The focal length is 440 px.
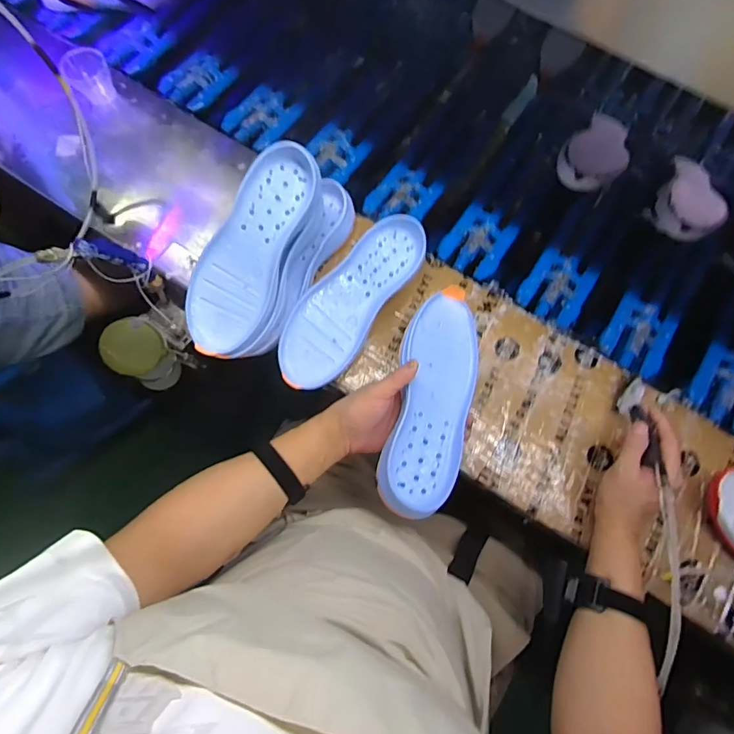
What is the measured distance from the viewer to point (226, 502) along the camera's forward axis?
1.417ft

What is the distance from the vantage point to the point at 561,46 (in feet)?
2.40

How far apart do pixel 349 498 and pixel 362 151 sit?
54.7cm

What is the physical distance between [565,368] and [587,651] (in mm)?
323

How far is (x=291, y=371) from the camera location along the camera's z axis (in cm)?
54.3

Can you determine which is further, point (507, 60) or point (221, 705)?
point (507, 60)

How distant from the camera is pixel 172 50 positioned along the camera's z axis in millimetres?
804

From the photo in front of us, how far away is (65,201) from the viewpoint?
86.2 centimetres

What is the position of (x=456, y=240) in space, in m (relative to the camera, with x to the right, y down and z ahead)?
(0.138, -0.192, 0.678)

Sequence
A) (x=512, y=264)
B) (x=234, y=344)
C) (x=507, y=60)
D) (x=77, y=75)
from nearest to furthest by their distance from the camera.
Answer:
(x=234, y=344)
(x=77, y=75)
(x=507, y=60)
(x=512, y=264)

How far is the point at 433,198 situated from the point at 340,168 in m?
0.15

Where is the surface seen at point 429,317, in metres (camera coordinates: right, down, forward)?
(0.079, -0.061, 0.549)

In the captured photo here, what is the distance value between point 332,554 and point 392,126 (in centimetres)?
80.1

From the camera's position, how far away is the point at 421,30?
81.6 centimetres

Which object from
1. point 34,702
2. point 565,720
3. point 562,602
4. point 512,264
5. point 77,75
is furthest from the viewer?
point 512,264

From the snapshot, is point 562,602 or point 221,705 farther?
point 562,602

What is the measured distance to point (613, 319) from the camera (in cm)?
63.9

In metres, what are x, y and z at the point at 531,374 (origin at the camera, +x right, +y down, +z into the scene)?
(0.217, 0.011, 0.571)

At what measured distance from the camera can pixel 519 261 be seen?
0.89 m

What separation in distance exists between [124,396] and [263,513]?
0.87m

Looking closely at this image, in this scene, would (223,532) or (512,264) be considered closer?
(223,532)

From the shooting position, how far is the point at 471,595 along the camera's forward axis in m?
0.51

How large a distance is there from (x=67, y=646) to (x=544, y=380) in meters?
0.53
